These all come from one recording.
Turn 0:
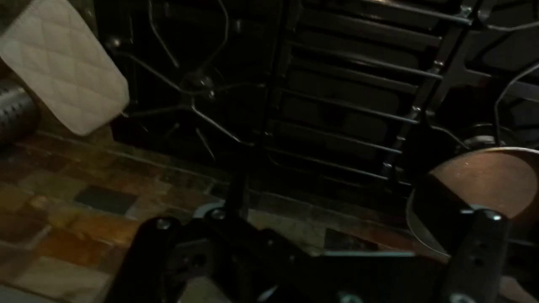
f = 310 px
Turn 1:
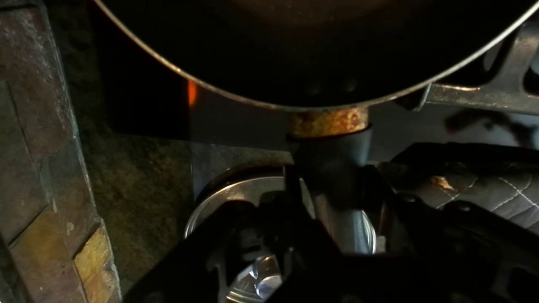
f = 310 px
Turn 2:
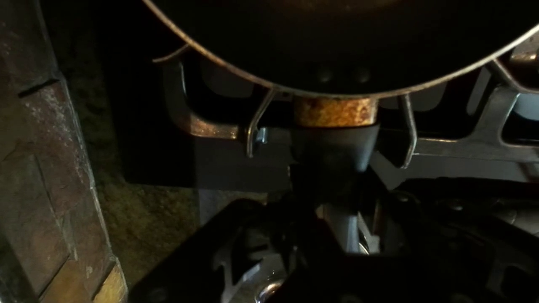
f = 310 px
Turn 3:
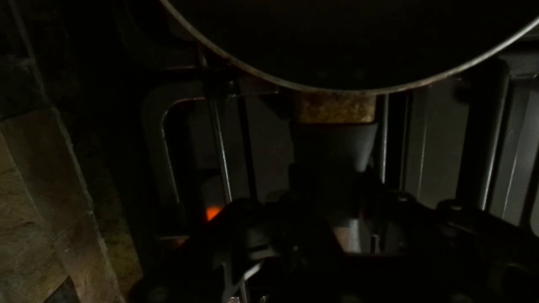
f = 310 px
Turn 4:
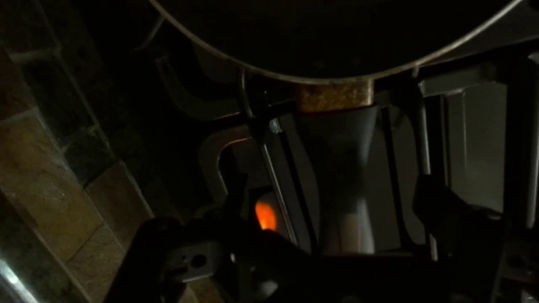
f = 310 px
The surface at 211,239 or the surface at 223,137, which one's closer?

surface at 211,239

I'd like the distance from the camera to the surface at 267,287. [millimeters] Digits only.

103

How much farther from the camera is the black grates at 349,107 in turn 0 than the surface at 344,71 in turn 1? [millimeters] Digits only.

305

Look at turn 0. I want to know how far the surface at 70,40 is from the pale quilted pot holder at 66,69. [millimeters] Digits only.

57

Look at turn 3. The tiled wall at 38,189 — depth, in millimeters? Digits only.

232

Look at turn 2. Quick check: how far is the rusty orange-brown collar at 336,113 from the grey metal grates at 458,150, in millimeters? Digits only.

140

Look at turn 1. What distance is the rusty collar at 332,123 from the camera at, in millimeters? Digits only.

138

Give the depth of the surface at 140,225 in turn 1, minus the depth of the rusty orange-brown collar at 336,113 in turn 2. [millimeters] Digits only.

183

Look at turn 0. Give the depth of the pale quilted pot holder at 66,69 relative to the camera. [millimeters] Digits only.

523

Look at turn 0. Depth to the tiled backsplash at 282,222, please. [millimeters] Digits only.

560

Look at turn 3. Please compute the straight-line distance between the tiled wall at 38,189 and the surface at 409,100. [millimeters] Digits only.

278

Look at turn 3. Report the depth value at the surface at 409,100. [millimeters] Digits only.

213

